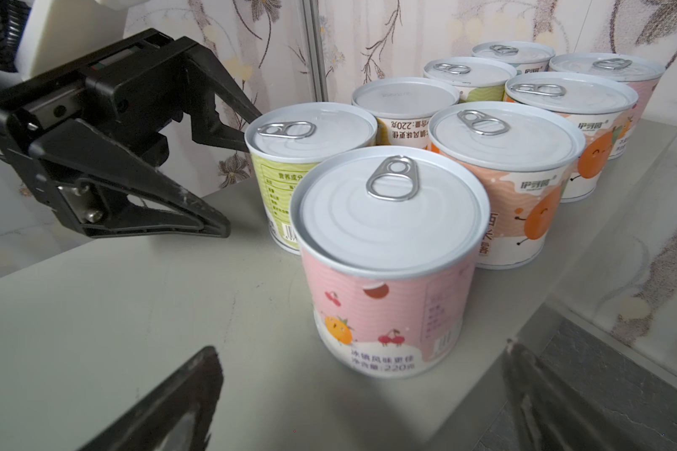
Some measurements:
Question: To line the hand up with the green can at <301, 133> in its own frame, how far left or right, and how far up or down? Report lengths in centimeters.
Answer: 3.3 cm to the left and 4.5 cm up

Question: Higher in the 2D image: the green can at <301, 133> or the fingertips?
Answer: the green can at <301, 133>

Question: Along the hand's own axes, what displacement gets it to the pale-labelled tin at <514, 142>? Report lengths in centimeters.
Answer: 8.0 cm to the right, 4.6 cm up and 8.0 cm forward

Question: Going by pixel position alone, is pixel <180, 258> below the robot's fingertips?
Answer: no

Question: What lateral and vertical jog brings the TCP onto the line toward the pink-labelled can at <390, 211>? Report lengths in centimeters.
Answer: 1.3 cm to the right and 3.5 cm up

